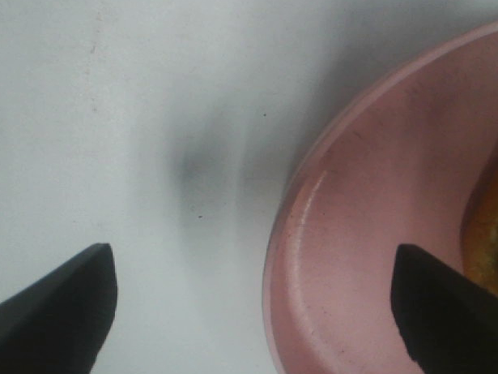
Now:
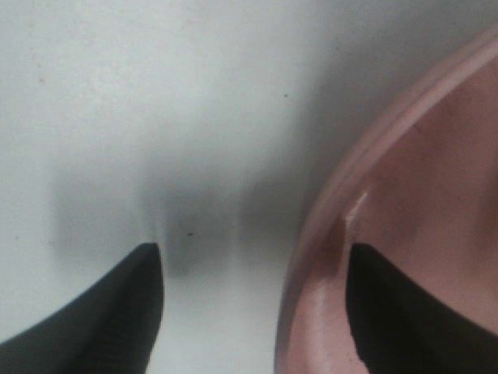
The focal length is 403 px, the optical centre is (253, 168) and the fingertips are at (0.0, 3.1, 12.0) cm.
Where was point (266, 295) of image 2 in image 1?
[254, 256]
